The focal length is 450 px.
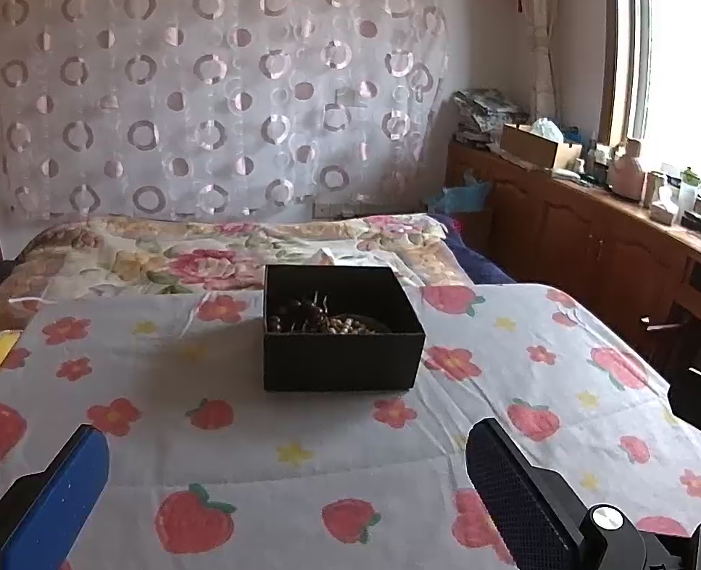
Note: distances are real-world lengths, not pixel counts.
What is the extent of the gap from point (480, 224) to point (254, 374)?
6.108 feet

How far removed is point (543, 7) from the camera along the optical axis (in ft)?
5.925

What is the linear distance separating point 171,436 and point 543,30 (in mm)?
2397

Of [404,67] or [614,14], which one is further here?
[404,67]

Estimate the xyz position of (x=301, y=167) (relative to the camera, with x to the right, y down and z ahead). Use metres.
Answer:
(-0.238, -0.592, 2.177)

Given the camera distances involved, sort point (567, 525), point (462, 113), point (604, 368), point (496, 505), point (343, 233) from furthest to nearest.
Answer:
point (462, 113), point (343, 233), point (604, 368), point (496, 505), point (567, 525)

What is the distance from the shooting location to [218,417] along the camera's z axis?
0.320 meters

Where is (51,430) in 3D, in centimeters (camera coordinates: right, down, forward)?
(-22.5, 11.2, 27.2)

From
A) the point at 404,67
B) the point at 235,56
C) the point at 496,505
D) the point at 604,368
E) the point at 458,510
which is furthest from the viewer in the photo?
the point at 404,67

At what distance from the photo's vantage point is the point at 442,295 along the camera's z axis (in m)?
0.543

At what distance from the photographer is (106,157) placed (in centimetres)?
182.9

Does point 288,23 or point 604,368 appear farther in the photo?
point 288,23

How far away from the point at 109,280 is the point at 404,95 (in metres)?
1.731

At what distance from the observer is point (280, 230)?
147.0 centimetres

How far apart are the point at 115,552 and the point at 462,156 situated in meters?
2.339

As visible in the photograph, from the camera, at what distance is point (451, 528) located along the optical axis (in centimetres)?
25.0

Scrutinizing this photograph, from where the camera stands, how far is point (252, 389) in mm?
355

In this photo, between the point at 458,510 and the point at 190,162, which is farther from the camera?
the point at 190,162

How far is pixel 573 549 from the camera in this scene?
0.209 feet

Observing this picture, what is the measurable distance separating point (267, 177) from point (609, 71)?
1.784 meters

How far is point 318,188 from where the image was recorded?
2.253 m

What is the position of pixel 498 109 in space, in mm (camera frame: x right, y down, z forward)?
(795, -909, 2127)

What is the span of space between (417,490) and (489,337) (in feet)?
0.751
